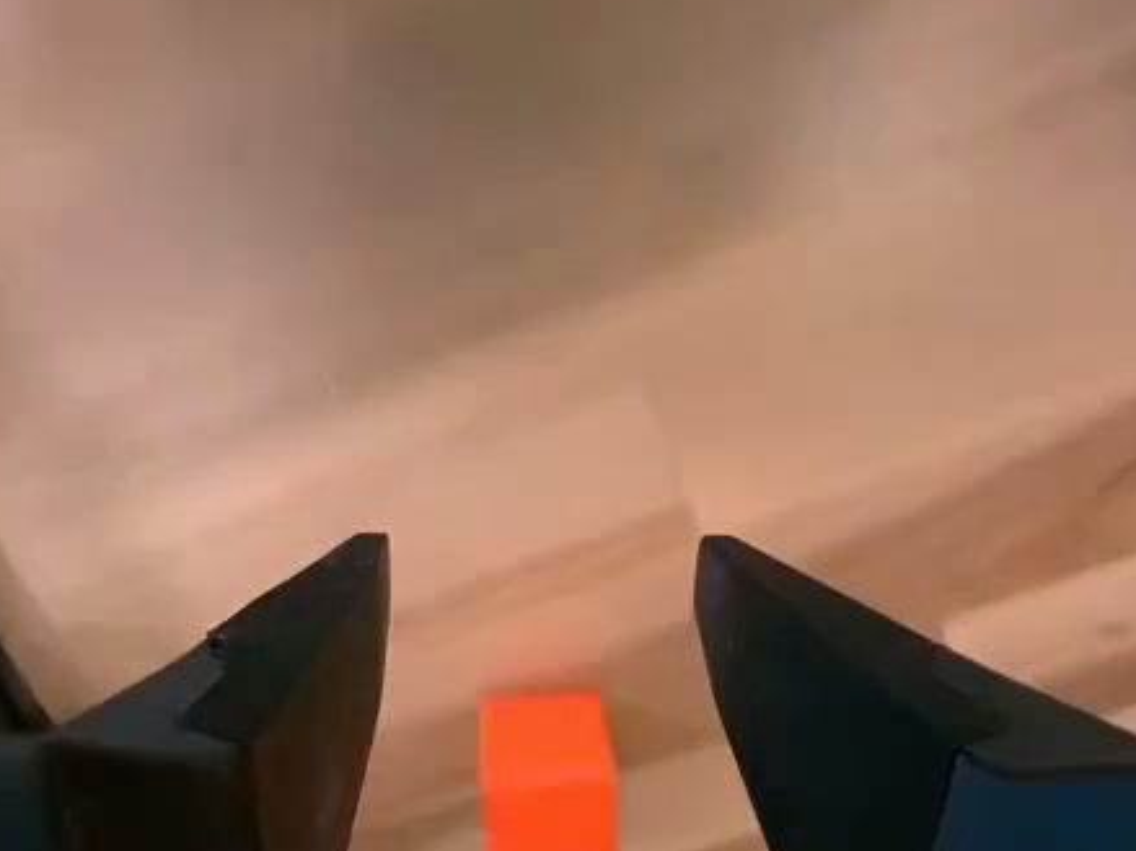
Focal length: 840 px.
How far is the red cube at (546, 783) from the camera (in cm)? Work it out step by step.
Physical span: about 3.1 cm
Endpoints: (482, 788), (617, 779)
Apparent span = sqrt((617 - 482)^2 + (788 - 779)^2) = 135 px
Distance from the camera = focal length * physical span / apparent span = 840 * 3.1 / 135 = 19.3 cm
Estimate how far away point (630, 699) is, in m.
0.217
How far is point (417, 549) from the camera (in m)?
0.204
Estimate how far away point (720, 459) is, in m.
0.197
